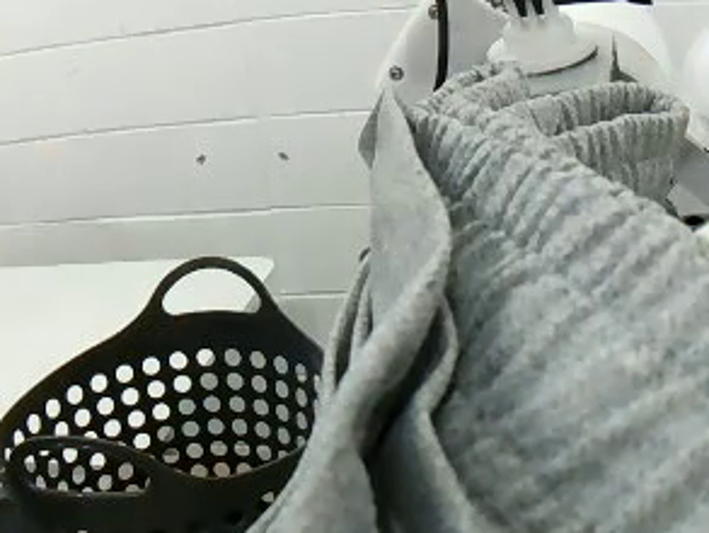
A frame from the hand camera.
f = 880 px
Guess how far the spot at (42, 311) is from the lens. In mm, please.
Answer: Roughly 1242 mm.
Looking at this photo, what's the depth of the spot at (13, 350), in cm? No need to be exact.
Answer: Roughly 113 cm.
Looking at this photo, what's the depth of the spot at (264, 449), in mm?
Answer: Roughly 695 mm.
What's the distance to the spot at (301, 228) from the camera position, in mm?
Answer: Roughly 1731 mm.
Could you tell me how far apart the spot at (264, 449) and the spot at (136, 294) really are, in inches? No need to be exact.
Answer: Roughly 25 in.
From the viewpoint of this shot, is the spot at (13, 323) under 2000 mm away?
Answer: Yes.
